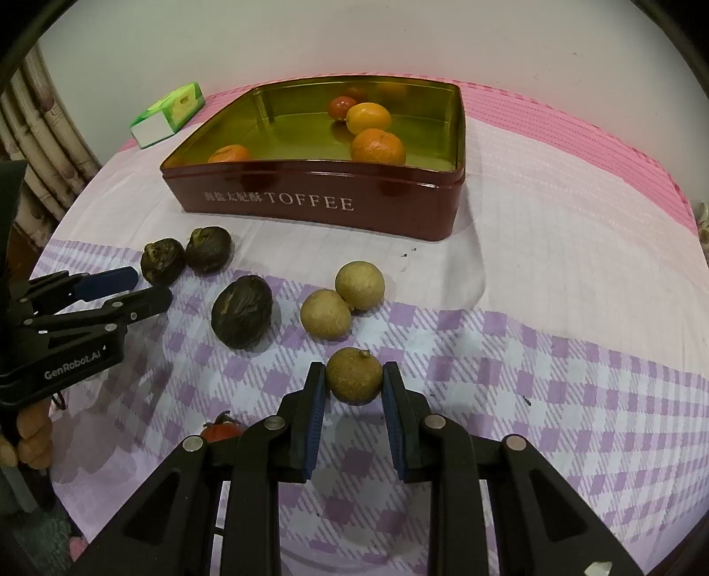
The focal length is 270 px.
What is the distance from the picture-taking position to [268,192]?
0.161 metres

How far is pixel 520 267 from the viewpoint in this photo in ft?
0.477

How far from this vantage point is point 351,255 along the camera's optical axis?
0.529ft

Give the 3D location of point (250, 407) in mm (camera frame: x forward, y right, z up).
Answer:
(125, -52, -54)

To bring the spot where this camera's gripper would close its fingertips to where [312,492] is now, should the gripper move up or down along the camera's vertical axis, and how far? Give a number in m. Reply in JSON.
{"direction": "down", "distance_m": 0.053}

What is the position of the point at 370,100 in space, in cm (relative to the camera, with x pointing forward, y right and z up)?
(23.3, 1.9, 21.3)

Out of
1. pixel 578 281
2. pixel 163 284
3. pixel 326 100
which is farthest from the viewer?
pixel 326 100

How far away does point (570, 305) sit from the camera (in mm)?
130

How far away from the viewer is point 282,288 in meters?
0.155

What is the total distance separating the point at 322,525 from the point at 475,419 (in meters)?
0.086

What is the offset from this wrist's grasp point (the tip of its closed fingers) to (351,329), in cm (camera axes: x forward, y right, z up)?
(1.1, -0.2, 2.2)

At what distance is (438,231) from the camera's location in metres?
0.153

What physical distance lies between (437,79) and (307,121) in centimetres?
23.5

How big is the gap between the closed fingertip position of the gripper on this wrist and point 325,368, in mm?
19

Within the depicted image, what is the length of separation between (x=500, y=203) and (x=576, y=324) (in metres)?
0.102

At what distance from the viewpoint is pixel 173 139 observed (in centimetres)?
31.4

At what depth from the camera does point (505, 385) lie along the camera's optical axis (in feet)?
0.355

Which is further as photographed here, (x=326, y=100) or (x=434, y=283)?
(x=326, y=100)

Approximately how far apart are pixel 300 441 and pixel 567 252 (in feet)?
0.652

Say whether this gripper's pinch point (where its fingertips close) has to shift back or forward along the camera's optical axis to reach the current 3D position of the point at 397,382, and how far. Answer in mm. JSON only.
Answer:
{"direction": "back", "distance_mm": 30}

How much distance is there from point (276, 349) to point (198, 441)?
0.247 feet

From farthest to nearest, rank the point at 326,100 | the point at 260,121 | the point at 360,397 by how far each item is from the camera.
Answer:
the point at 260,121 > the point at 326,100 > the point at 360,397

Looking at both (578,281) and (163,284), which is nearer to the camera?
(578,281)

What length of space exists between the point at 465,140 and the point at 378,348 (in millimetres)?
217

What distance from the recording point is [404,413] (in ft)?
0.273

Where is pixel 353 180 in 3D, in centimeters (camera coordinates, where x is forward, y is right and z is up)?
(13.6, 0.0, 6.4)

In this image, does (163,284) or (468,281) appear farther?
(163,284)
